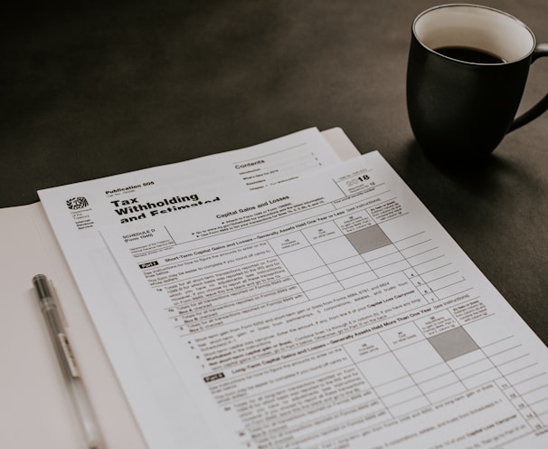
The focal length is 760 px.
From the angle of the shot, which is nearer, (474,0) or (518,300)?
(518,300)

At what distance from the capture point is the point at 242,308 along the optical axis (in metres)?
0.61

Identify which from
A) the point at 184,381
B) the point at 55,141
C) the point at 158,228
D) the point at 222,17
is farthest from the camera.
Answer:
the point at 222,17

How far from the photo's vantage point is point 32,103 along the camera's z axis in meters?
0.85

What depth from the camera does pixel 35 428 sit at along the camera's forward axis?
1.76ft

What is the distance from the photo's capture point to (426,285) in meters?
0.64

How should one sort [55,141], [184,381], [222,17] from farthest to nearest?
[222,17] > [55,141] > [184,381]

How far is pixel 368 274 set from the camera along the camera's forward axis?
65 cm

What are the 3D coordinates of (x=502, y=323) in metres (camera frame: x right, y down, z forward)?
(0.19, 0.08, 0.61)

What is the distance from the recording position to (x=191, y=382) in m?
0.56

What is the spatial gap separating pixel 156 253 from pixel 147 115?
24 centimetres

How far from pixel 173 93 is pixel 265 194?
0.71ft

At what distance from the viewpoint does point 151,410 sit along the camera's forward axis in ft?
1.78

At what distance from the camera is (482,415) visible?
545 millimetres

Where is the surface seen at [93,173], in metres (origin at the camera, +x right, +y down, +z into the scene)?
(-0.18, -0.05, 0.77)

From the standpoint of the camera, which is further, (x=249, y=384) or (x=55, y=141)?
(x=55, y=141)

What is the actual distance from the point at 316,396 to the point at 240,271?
14cm

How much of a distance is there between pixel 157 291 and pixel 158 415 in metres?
0.11

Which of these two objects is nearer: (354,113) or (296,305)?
(296,305)

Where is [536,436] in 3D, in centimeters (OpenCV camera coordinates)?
(18, 15, 53)

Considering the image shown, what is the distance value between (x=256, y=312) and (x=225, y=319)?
0.03 metres

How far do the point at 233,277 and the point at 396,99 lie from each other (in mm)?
349

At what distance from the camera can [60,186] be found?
0.75m
